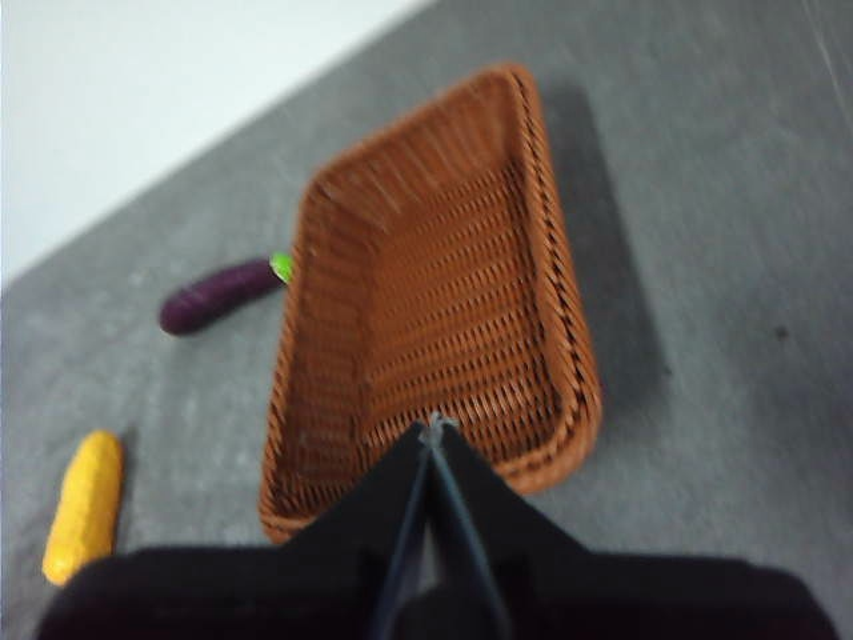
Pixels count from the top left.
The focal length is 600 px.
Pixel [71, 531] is 3.5 cm above the work surface.
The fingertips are 17.9 cm off the work surface.
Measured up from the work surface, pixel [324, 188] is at 5.8 cm.
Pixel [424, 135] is 5.6 cm above the work surface.
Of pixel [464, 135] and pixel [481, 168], pixel [464, 135] is higher.
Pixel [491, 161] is 1.8 cm above the work surface.
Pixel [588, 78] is 0.0 cm above the work surface.
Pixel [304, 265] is 5.8 cm above the work surface.
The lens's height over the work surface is 28.6 cm.
